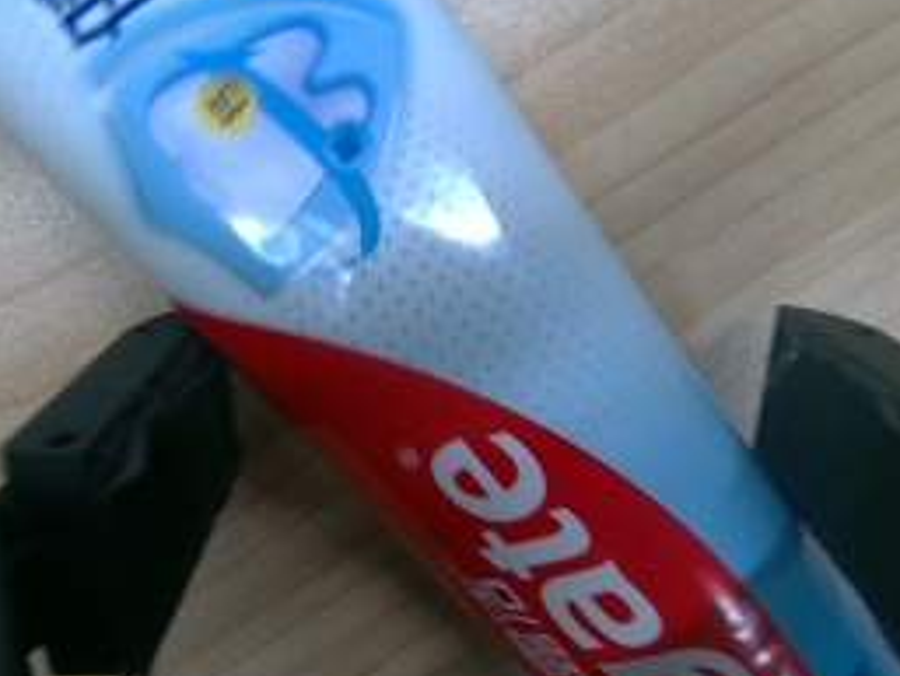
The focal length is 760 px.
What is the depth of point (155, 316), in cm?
9.9
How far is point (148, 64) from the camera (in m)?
0.071
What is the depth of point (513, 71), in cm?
9.9
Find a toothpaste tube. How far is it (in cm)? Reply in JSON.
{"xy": [243, 89], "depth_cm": 7.2}
